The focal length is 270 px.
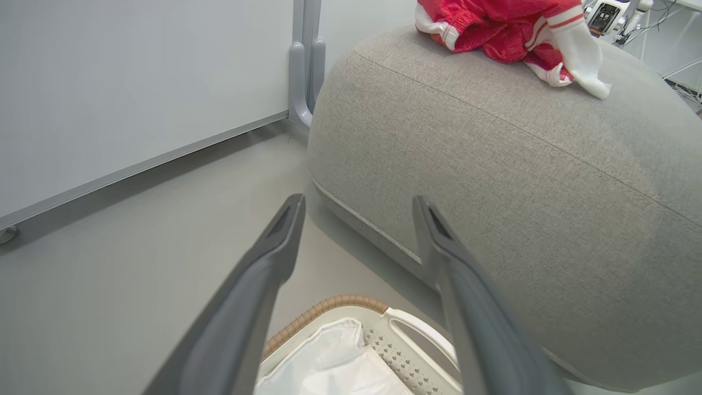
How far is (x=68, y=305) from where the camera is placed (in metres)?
0.346

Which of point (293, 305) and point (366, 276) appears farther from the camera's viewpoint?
point (366, 276)

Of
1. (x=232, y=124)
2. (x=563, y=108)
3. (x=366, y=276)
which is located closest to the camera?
(x=563, y=108)

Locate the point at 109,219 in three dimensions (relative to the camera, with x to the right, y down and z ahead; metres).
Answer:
(-0.426, 0.054, 0.450)

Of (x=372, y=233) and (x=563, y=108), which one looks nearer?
(x=563, y=108)

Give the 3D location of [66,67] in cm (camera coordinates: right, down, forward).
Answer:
(-36.3, -15.4, 31.4)

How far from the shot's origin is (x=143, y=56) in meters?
0.377

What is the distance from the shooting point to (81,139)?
370 mm

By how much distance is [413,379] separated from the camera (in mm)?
298

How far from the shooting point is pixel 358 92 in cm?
33.1

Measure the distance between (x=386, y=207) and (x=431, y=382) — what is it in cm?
20.4

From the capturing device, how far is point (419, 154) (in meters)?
0.303

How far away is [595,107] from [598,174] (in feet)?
0.282

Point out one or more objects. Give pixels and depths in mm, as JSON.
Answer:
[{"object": "grey upright post", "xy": [304, 66], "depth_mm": 635}, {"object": "seat", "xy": [493, 175], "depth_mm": 268}]

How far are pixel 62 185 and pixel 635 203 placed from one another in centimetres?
70.8

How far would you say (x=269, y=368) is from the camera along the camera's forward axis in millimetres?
250

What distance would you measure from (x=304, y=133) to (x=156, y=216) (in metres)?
0.408

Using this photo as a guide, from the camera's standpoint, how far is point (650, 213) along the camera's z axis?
0.726ft
